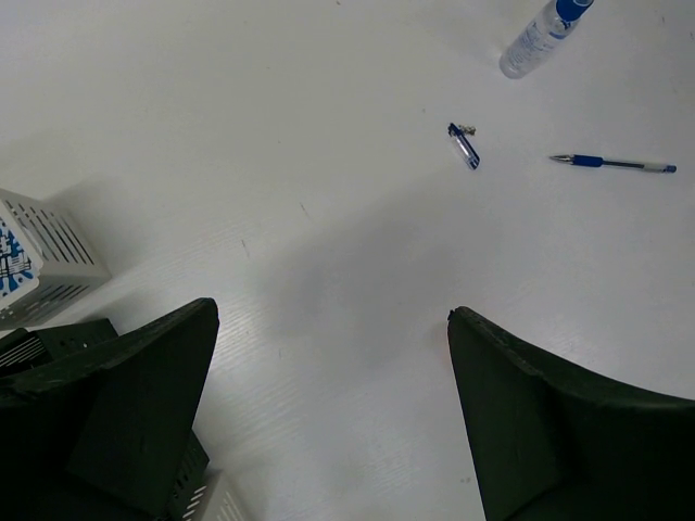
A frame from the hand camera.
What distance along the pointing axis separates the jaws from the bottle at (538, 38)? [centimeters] 30.5 cm
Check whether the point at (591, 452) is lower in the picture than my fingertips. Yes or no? yes
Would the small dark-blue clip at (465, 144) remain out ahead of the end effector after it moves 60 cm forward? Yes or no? no
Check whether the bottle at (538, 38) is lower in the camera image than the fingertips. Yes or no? no
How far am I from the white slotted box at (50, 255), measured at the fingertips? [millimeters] 252 mm
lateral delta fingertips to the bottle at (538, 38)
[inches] 6.7 in to the right
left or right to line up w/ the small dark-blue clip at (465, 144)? right
